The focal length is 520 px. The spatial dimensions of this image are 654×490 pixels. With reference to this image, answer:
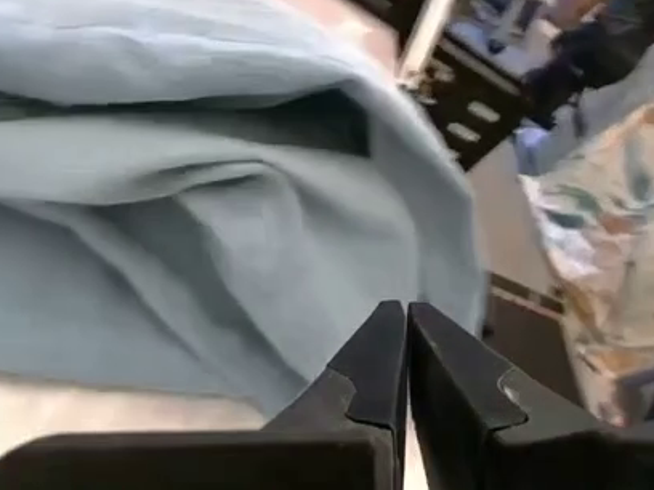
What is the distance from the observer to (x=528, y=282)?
221.5cm

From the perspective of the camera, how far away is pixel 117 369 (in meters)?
0.249

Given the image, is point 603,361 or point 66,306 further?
point 603,361

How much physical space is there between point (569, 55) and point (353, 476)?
2.579ft

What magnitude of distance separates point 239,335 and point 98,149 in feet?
0.367

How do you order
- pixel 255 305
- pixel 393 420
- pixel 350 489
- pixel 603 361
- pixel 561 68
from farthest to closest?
pixel 603 361 → pixel 561 68 → pixel 255 305 → pixel 393 420 → pixel 350 489

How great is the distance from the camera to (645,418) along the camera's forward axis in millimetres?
1228

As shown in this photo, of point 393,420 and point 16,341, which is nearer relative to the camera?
point 393,420

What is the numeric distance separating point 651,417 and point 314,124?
52.47 inches

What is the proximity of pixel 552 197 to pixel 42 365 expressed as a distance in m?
2.697

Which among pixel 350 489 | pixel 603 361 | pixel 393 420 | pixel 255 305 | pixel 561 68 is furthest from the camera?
pixel 603 361

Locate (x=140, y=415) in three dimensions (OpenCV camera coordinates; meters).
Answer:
(-0.087, 0.080, 0.248)

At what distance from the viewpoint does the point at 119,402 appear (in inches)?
9.68

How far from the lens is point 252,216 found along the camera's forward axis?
226mm

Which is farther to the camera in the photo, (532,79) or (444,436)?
(532,79)

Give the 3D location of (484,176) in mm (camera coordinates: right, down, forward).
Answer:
(787, -340, 2537)

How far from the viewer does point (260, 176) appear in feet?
0.736

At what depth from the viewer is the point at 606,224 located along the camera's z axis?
7.468 ft

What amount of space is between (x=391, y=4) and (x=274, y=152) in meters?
0.512

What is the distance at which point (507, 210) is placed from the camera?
2.471m

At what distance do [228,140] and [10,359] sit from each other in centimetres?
13.3

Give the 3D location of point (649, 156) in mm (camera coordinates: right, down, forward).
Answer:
(1421, -392, 2184)

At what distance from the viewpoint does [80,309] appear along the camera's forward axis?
0.818ft
